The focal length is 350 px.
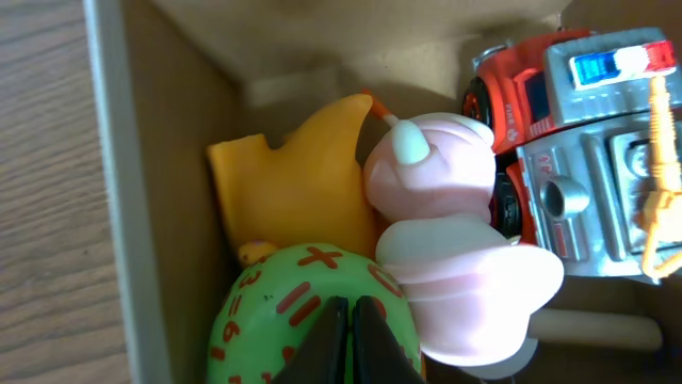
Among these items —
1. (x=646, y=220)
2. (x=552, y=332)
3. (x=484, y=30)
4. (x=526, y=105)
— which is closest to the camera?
(x=646, y=220)

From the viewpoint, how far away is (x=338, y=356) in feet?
0.211

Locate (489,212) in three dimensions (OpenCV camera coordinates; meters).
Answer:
(0.057, 0.008, 0.134)

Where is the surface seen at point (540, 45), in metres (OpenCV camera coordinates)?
(0.077, -0.057, 0.134)

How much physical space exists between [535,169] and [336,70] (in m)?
0.111

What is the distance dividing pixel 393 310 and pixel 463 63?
0.473 ft

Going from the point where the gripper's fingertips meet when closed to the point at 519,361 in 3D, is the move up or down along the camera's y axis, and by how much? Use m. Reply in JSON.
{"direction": "down", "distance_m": 0.043}

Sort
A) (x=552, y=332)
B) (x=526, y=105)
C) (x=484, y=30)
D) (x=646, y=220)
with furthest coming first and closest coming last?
1. (x=484, y=30)
2. (x=552, y=332)
3. (x=526, y=105)
4. (x=646, y=220)

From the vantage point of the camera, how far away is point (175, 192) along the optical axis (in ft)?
0.359

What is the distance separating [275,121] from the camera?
0.612 feet

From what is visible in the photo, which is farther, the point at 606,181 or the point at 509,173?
the point at 509,173

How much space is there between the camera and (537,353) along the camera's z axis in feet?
0.542

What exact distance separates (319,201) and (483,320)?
7.0 centimetres

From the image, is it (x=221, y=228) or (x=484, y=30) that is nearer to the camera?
(x=221, y=228)

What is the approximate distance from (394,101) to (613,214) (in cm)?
11.0

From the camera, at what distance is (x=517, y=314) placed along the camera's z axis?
0.109 meters

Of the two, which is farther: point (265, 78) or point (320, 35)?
point (265, 78)

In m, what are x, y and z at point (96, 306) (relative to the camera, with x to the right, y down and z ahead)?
(-0.134, 0.062, 0.186)

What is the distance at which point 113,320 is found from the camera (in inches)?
7.29

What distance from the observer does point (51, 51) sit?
201mm

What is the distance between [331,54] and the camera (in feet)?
0.584

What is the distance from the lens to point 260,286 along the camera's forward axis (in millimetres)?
99

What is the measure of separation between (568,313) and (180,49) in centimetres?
20.4

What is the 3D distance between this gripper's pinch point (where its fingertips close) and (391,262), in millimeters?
34

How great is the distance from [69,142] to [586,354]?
0.295 meters

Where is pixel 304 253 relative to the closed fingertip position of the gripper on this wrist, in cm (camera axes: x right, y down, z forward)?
(-1.1, -1.5, 1.1)

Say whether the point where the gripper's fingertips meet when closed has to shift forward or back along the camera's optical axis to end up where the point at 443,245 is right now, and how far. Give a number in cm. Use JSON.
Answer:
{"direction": "forward", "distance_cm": 2.1}
